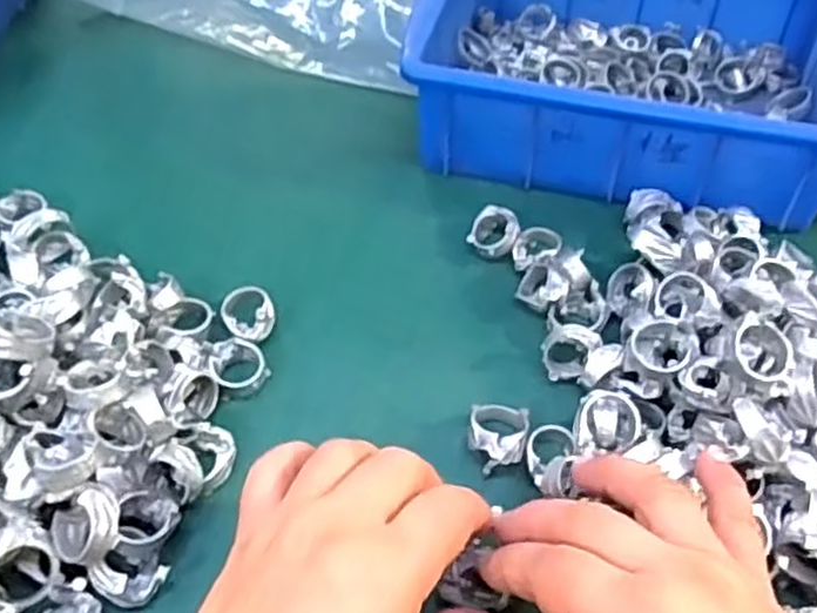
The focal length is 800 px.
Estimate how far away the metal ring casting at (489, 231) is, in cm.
42.1
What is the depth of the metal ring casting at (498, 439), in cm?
34.4
